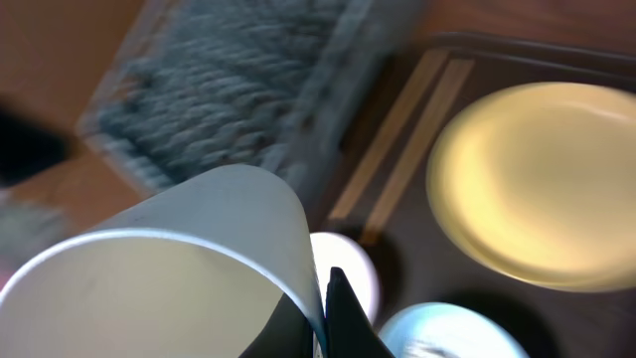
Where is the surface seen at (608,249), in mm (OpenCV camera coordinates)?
(238, 58, 258)

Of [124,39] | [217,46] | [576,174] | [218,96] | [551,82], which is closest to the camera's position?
[576,174]

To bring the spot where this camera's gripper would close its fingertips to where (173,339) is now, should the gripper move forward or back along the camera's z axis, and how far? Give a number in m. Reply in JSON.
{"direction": "forward", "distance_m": 0.023}

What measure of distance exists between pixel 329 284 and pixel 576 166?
0.308 metres

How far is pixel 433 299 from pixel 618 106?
0.233 metres

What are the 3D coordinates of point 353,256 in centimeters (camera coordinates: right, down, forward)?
(3.9, 7.9, 32.5)

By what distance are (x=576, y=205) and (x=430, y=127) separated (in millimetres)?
154

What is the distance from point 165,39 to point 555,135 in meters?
0.695

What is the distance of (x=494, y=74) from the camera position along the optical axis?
1.145 ft

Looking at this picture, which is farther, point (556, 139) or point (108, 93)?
point (108, 93)

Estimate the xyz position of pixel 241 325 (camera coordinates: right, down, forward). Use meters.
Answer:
(-0.030, 0.060, 0.130)

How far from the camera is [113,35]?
0.755 m

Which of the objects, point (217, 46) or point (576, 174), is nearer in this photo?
point (576, 174)

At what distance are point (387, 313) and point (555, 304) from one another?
14.7 centimetres

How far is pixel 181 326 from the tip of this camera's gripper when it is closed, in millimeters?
62

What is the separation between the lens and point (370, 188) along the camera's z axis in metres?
0.384

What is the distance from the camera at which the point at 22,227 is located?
79.0cm

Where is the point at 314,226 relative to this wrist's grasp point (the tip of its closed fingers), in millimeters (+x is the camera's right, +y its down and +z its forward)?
(0, 26, 310)

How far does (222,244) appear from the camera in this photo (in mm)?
74

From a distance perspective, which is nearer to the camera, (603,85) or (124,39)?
(603,85)

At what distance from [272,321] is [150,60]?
0.730 m

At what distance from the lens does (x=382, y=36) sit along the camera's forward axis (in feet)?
1.302

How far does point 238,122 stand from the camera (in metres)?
0.521

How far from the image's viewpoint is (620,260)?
0.818ft

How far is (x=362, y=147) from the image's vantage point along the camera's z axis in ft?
1.326

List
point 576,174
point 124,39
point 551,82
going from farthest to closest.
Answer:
point 124,39
point 551,82
point 576,174

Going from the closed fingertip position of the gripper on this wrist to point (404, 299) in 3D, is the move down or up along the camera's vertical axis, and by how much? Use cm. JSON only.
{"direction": "down", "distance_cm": 9.0}
